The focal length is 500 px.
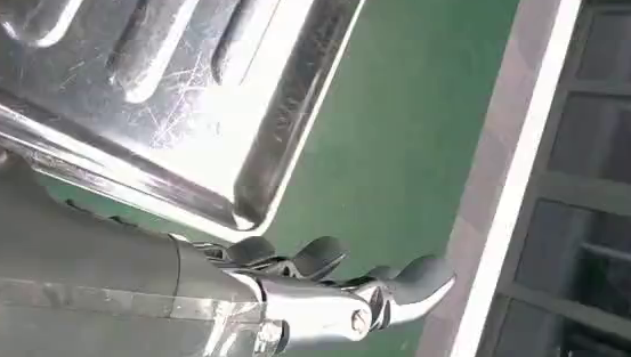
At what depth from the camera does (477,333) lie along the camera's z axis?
2.45 metres

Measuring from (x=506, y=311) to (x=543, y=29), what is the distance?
4.844 ft

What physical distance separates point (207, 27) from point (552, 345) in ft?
8.74

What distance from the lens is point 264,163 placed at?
263 mm

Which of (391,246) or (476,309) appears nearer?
(391,246)

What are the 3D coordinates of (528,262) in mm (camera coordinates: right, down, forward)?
(1109, 437, 2562)

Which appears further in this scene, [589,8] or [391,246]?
[589,8]

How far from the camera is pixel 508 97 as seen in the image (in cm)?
234.6

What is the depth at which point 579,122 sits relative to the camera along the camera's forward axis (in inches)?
102.89

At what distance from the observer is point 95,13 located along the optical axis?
0.19m

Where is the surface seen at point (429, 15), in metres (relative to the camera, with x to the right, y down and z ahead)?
(0.120, -0.172, 0.507)

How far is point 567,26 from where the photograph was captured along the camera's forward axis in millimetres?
2580

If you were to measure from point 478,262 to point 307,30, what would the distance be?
94.22 inches

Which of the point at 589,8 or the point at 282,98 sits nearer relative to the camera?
the point at 282,98

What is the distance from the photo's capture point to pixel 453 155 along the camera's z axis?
2.005 ft

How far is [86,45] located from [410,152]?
1.291 feet

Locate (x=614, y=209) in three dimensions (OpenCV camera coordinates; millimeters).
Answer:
(1448, 148, 2358)

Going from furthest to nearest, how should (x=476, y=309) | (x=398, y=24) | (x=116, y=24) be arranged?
(x=476, y=309)
(x=398, y=24)
(x=116, y=24)

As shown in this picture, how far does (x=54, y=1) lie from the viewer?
0.599ft

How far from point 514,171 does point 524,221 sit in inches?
11.23

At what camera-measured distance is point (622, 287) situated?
7.835 feet

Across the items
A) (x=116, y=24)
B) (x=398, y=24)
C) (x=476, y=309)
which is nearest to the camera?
(x=116, y=24)

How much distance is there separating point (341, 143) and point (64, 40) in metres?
0.28
